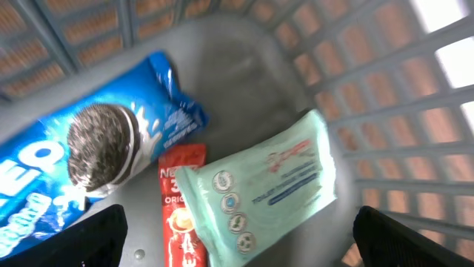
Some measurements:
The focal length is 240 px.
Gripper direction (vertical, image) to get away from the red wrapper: up.
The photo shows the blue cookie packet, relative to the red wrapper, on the left.
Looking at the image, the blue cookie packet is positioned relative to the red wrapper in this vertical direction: up.
